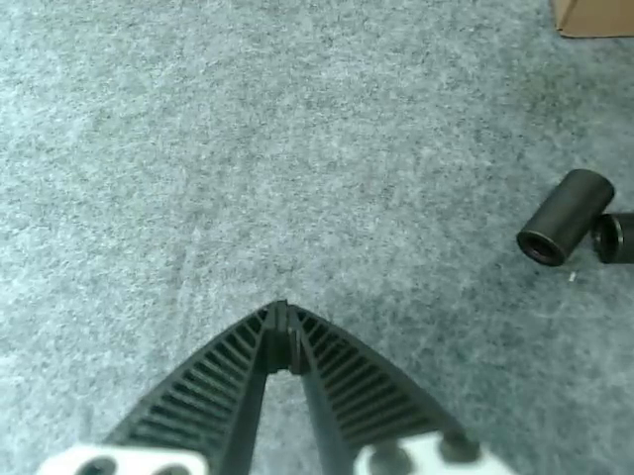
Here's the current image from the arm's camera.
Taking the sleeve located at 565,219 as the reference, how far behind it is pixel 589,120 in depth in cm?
3.2cm
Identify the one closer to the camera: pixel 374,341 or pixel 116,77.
Pixel 374,341
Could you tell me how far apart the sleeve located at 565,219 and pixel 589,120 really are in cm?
6.0cm
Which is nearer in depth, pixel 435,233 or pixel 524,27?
Pixel 435,233
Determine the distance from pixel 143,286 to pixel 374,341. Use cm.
9.2cm
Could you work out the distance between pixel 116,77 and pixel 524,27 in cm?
19.5cm
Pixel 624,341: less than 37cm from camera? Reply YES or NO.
YES
